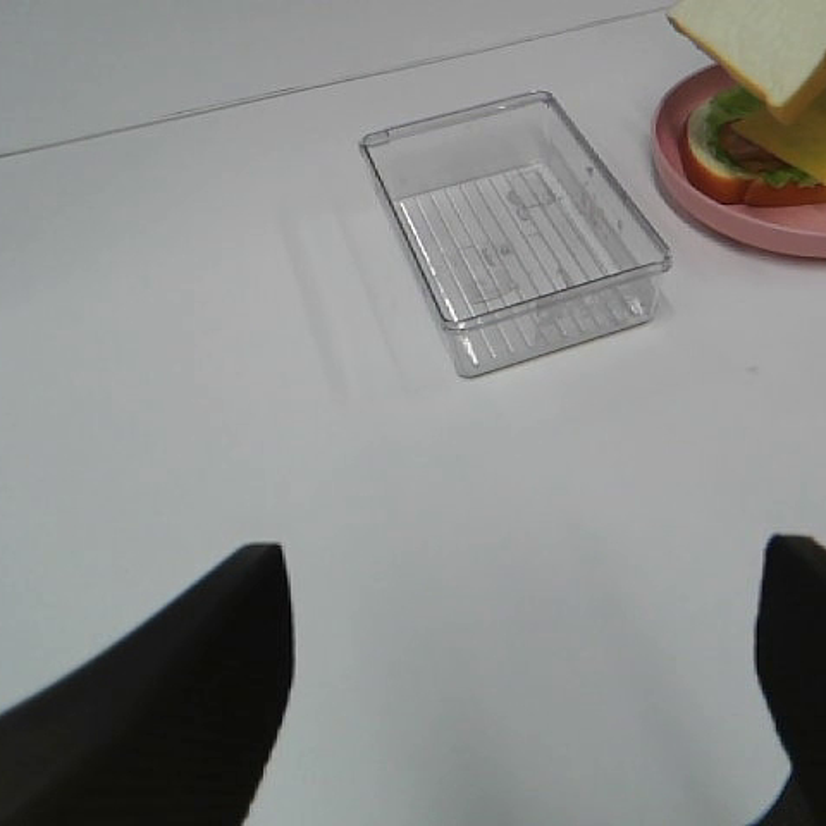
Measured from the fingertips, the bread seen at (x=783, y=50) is 0.44 metres away.
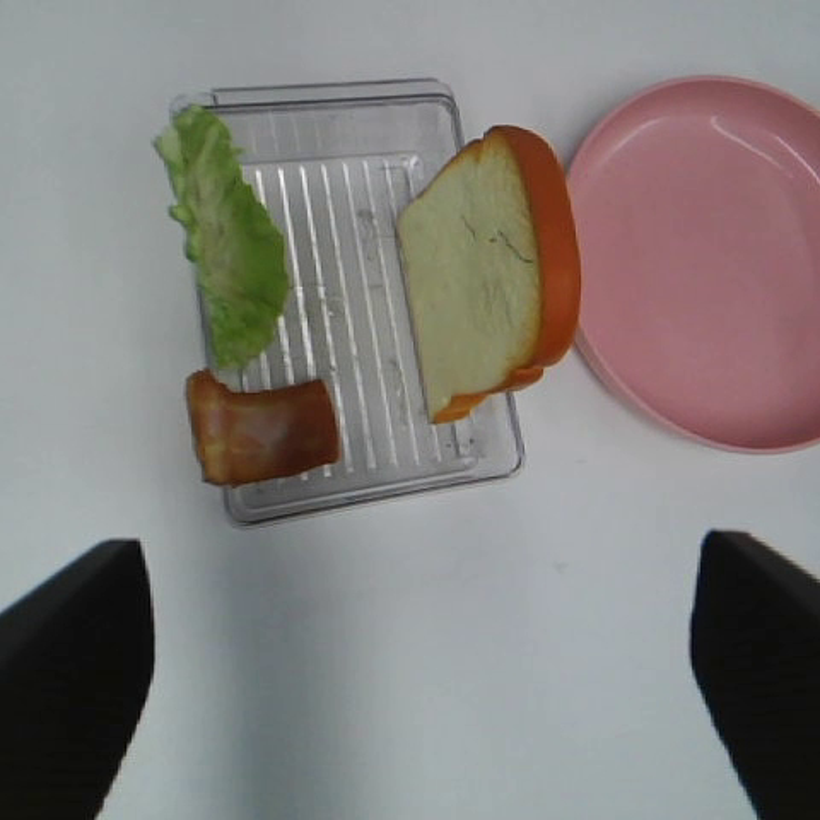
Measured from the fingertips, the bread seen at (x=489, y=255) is 0.23 metres away.
